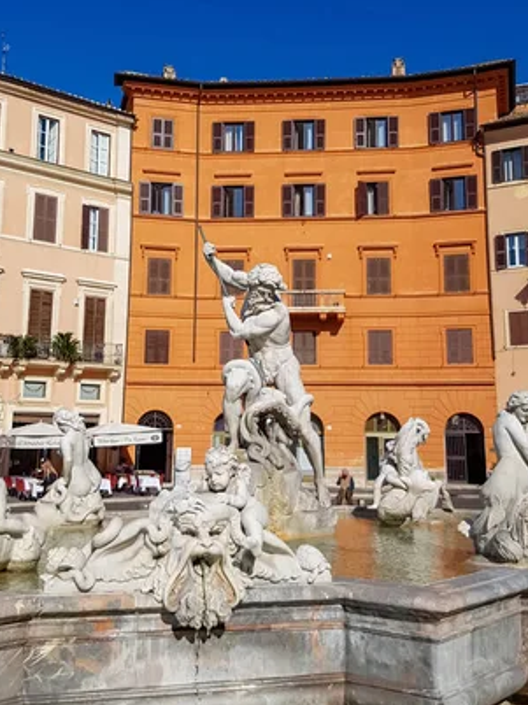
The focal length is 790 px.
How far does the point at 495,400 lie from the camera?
102 feet

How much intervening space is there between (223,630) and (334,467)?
27.4 meters

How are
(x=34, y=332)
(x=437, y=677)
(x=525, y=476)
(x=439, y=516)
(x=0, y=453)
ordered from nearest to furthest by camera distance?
(x=437, y=677), (x=525, y=476), (x=439, y=516), (x=0, y=453), (x=34, y=332)

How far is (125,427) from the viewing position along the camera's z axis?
24.6 meters

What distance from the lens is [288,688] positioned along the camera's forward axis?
4.31 metres

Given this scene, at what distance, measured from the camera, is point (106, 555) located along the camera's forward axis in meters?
4.33

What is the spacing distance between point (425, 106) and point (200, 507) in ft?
107

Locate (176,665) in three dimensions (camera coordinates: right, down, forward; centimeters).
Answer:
(-46, 163, 422)

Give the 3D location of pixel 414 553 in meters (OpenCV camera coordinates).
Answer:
(1.32, 1.75, 6.93)

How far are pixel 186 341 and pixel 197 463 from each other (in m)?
5.17

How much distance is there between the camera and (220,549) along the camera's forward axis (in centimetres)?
415

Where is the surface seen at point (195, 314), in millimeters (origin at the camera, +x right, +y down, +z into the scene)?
(-2851, -1590, 33045)

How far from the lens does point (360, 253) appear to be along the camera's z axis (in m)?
33.2

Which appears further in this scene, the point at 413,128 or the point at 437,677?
the point at 413,128

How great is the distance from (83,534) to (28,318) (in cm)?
2470

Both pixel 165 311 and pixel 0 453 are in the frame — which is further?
pixel 165 311

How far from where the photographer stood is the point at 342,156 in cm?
3388

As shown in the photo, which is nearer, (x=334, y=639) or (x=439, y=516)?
(x=334, y=639)

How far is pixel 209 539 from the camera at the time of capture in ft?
13.6

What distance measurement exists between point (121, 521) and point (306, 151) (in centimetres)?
3143

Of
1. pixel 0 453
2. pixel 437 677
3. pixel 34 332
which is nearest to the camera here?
pixel 437 677

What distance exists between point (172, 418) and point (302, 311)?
679 cm

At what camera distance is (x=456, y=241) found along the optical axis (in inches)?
1276
